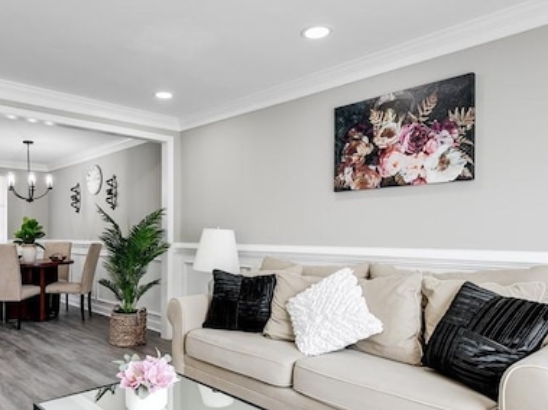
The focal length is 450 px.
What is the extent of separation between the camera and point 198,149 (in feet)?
15.1

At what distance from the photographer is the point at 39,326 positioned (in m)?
4.90

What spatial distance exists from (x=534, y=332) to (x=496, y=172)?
1.10 meters

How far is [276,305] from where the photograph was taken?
2.83 metres

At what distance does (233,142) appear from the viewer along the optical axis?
4.23 metres

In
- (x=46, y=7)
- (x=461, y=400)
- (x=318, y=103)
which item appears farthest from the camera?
(x=318, y=103)

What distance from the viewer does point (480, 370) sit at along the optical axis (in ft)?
6.30

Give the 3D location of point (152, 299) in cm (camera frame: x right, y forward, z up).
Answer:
(-146, 514, -113)

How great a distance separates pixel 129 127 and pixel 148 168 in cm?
95

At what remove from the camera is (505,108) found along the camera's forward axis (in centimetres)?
275

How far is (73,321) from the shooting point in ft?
17.5

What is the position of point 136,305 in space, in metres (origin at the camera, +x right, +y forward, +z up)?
(-1.66, 5.15, -1.21)

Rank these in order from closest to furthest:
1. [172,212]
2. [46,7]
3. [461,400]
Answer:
[461,400] → [46,7] → [172,212]

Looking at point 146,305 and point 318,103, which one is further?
point 146,305

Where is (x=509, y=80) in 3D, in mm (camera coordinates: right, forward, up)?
(1267, 2751, 673)

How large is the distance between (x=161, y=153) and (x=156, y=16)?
2.61 meters

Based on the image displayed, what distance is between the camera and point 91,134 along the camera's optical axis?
5.30 meters

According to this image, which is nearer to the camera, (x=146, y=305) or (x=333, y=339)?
(x=333, y=339)

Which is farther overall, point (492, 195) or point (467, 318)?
point (492, 195)

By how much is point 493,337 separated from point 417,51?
188 cm

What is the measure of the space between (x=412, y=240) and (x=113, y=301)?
414cm

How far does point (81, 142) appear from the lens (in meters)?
5.72

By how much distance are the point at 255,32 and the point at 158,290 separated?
3.31 meters
